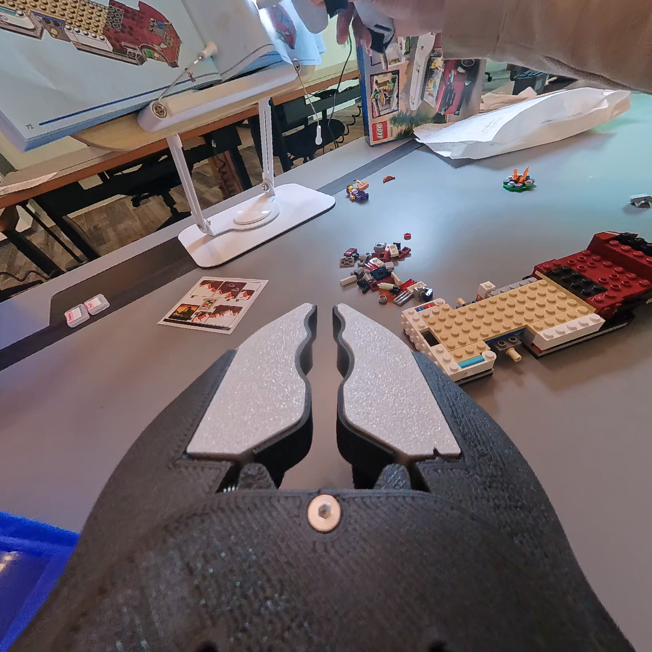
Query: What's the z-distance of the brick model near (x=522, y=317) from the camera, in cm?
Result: 18.6
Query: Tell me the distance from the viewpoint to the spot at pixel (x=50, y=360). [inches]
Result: 11.4
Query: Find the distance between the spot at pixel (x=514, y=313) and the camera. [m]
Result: 0.189
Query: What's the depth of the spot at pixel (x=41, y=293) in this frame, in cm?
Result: 40.3
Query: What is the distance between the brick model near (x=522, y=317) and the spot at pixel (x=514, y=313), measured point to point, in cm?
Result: 0.6
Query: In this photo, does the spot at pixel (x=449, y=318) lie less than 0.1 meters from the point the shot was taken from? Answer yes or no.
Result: No.
